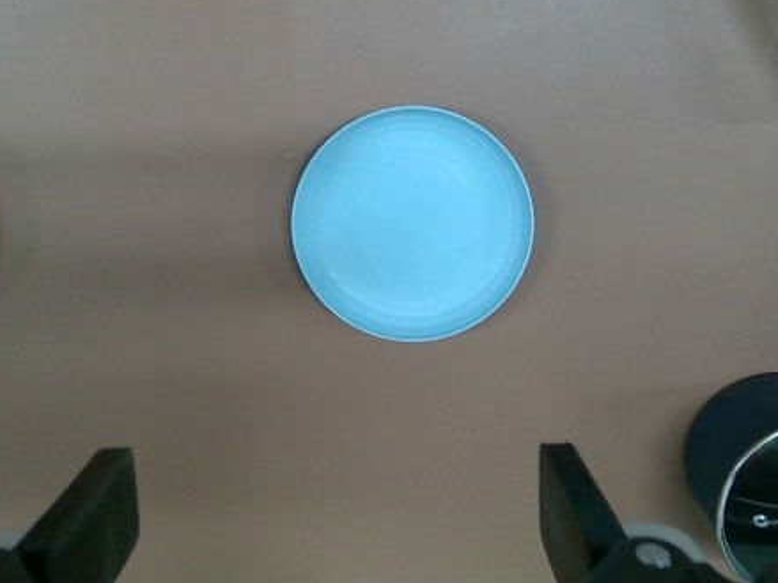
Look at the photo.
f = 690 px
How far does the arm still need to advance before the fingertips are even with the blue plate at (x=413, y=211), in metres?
roughly 0.418 m
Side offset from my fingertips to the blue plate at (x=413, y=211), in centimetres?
right by 3.9 cm
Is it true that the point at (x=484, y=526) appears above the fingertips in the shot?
no
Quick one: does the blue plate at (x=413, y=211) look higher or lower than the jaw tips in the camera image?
higher
